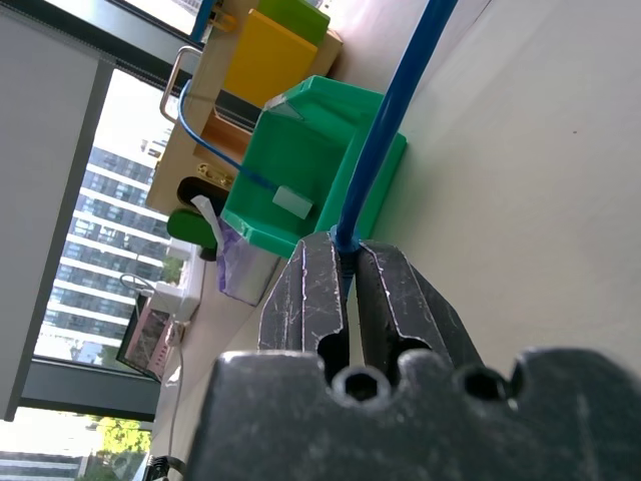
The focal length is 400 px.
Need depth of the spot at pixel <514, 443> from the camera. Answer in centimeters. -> Around 5.0 cm.
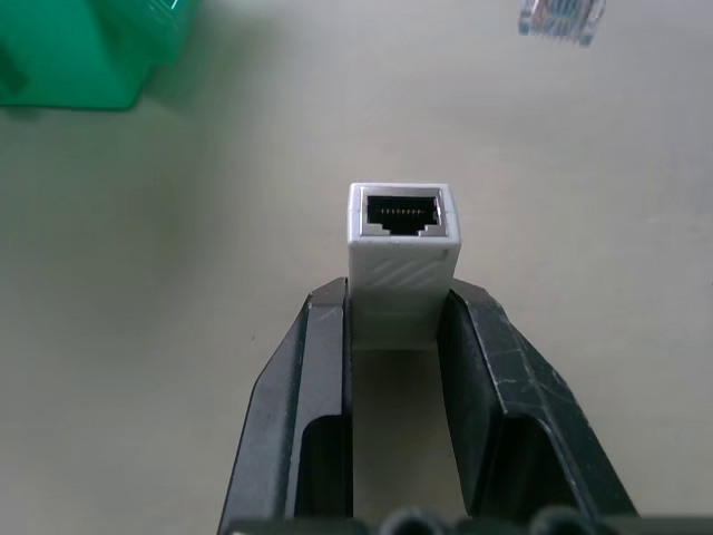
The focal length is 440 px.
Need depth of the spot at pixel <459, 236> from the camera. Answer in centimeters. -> Around 7.8 cm.
